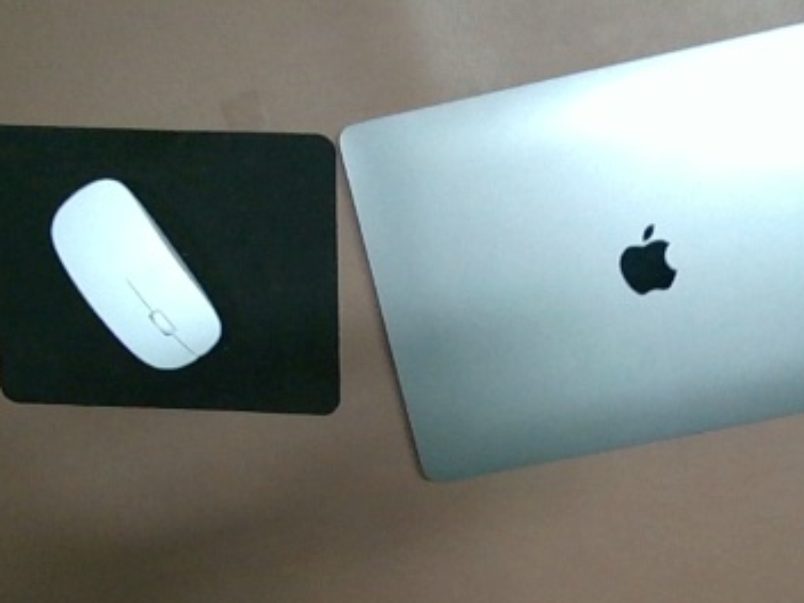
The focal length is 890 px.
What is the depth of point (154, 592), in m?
0.561
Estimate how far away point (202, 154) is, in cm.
49.3
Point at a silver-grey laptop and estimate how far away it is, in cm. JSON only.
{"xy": [661, 245], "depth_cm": 49.5}
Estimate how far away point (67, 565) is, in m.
0.558
